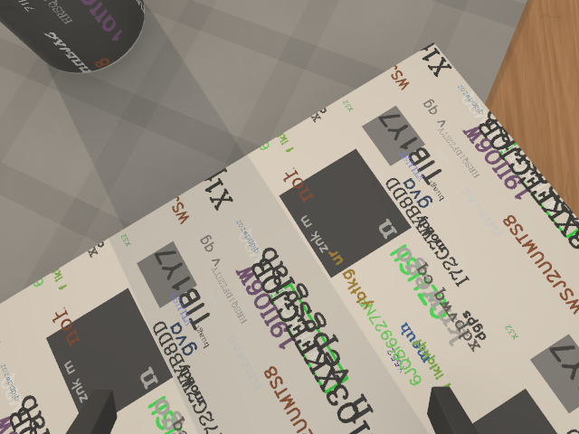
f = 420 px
Q1. Quick one: the surface at x=6, y=3 nearer the lens than the surface at x=467, y=0? Reply YES or NO.
A1. YES

Q2. Estimate the distance between the camera and the book at pixel x=322, y=286. Answer in mm.
A2. Depth: 140 mm.

Q3. Please report the distance between the lens and the surface at x=70, y=210. Answer in mm.
A3. 174 mm, roughly.

Q4. In this picture, how far from the camera is the surface at x=56, y=351, in mm?
A4. About 142 mm.

Q5. Say the depth of the surface at x=555, y=131. Answer in mm.
A5. Roughly 166 mm from the viewpoint.

Q6. What is the depth value of the surface at x=443, y=357, in mm?
A6. The camera is 132 mm from the surface at x=443, y=357.

Q7. what is distance between the book at pixel x=322, y=286 and the surface at x=443, y=357
Answer in mm.
A7. It comes to 44 mm.

